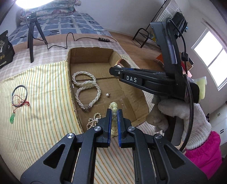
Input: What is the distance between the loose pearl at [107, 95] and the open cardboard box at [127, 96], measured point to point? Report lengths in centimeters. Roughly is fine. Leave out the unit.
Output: 7
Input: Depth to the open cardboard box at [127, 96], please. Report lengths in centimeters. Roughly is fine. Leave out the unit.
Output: 27
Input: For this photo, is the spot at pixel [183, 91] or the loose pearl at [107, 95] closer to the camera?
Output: spot at pixel [183, 91]
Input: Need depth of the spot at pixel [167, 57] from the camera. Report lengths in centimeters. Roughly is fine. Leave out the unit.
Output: 9
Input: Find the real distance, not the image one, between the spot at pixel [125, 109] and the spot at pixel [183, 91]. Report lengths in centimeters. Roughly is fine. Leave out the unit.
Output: 18
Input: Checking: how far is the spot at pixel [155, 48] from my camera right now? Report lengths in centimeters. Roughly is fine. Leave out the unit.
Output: 210
